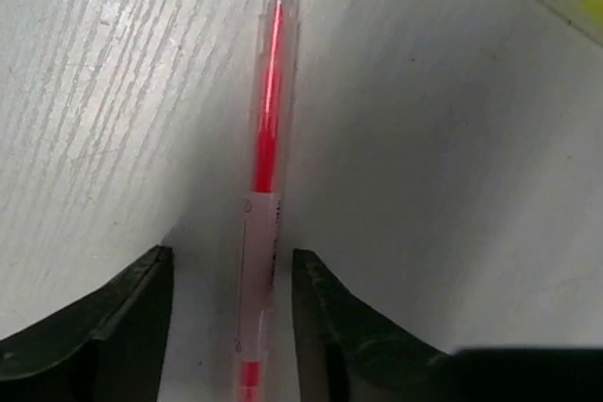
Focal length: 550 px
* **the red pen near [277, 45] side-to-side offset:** 12 millimeters right
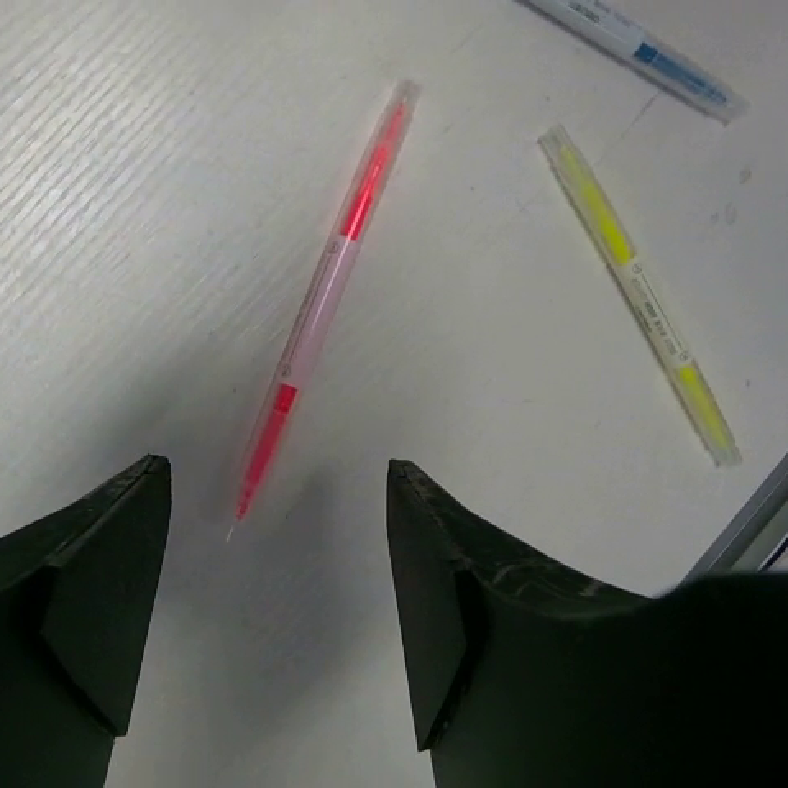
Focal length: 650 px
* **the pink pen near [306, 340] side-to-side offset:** 7 millimeters right
